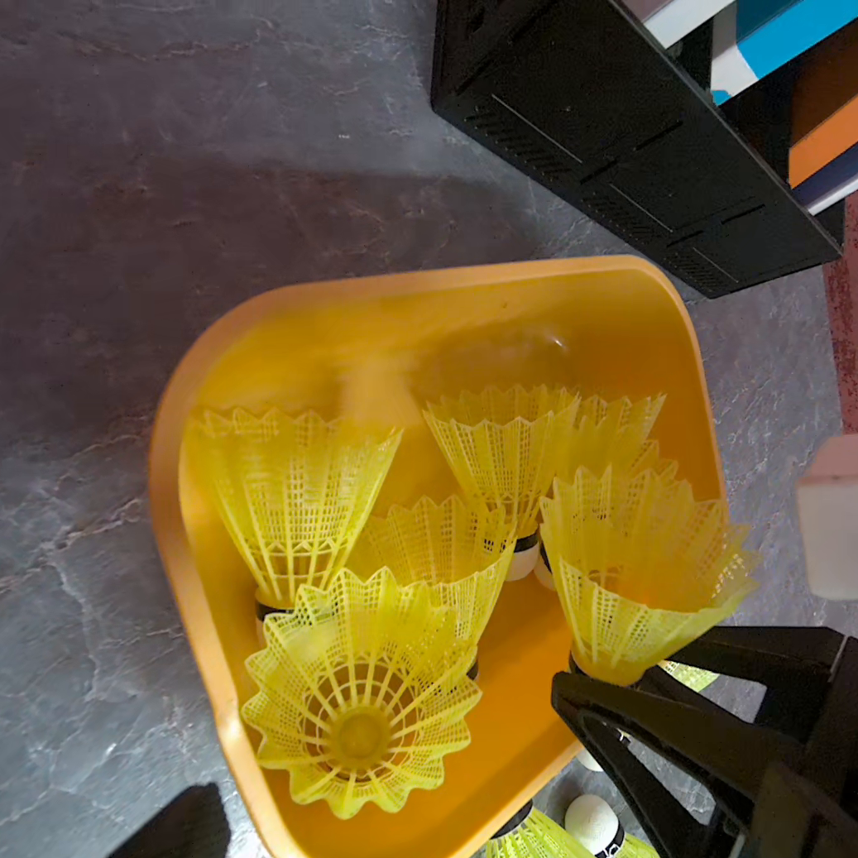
<question>Could you tell me how far to the left or right the neon yellow-green shuttlecock at x=365, y=697 is from the fingers? Measure in centimetres.</question>
<answer>Left 4.1 cm</answer>
